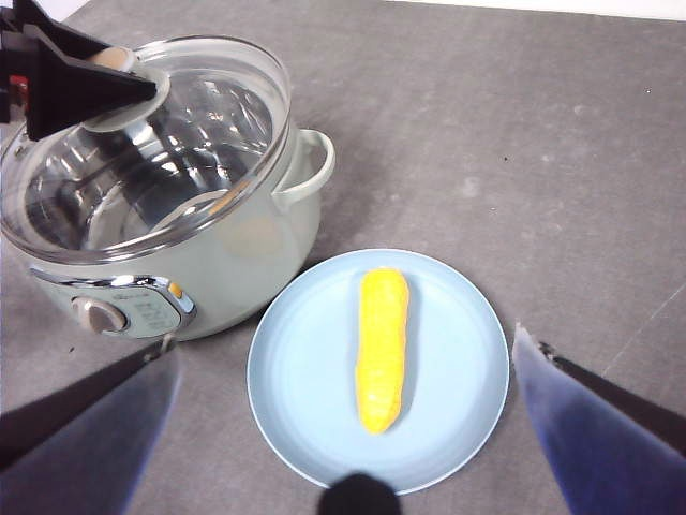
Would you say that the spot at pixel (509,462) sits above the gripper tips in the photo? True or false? False.
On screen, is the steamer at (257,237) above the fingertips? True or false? True.
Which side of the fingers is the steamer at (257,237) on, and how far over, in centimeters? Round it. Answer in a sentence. I need to move sideways to line up with the steamer at (257,237), and the move is 7 centimeters to the left.
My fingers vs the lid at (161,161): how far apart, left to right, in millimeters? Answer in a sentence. For the fingers to line up with the lid at (161,161), the hand should shift 183 millimeters to the left.
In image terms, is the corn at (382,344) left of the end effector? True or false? False.
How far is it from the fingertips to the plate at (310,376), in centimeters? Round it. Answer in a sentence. The separation between the fingertips and the plate at (310,376) measures 27 centimeters.
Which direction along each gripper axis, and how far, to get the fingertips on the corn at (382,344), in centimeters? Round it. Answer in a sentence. In the end effector's own frame, reaching the corn at (382,344) takes a move of 2 centimeters to the right, 12 centimeters down and 20 centimeters forward.
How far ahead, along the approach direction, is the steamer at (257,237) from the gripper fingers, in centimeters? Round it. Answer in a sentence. Looking down the gripper's axis, the fingertips are behind the steamer at (257,237) by 23 centimeters.
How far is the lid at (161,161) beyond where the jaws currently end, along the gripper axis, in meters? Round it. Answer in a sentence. Looking down the gripper's axis, the fingertips are behind the lid at (161,161) by 0.36 meters.
